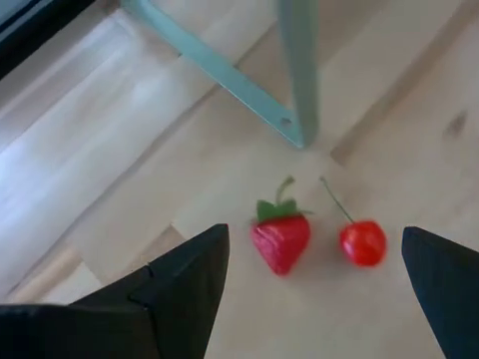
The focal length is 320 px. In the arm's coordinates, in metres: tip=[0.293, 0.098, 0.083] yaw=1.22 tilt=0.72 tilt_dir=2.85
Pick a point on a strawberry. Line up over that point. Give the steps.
Strawberry: at (280, 229)
Spot straight below the gripper: (312, 266)
Gap right in the picture ≈ -0.016 m
Gap up in the picture ≈ 0.014 m
Picture right, in the arm's axes = (cos(yaw), sin(yaw)) = (cos(1.22), sin(1.22)) = (0.344, 0.939)
Picture up, in the arm's axes = (-sin(yaw), cos(yaw)) = (-0.939, 0.344)
Move = gap right · picture right + gap up · picture up = -0.016 · (0.344, 0.939) + 0.014 · (-0.939, 0.344) = (-0.019, -0.010) m
Target = tip + move = (0.293, 0.098) + (-0.019, -0.010) = (0.274, 0.088) m
Length of the move = √((-0.019)² + (-0.010)²) = 0.021 m
Lined up before moving (within 0.02 m)? 0.021 ≥ 0.02, so no
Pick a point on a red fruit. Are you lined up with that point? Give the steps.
Red fruit: at (362, 238)
Spot straight below the gripper: (312, 266)
Gap right in the picture ≈ 0.026 m
Gap up in the picture ≈ 0.011 m
Picture right, in the arm's axes = (cos(yaw), sin(yaw)) = (cos(1.22), sin(1.22)) = (0.344, 0.939)
Picture up, in the arm's axes = (-sin(yaw), cos(yaw)) = (-0.939, 0.344)
Move = gap right · picture right + gap up · picture up = 0.026 · (0.344, 0.939) + 0.011 · (-0.939, 0.344) = (-0.001, 0.028) m
Target = tip + move = (0.293, 0.098) + (-0.001, 0.028) = (0.292, 0.126) m
Length of the move = √((-0.001)² + 0.028²) = 0.028 m
Lined up (within 0.02 m)? 0.028 ≥ 0.02, so no
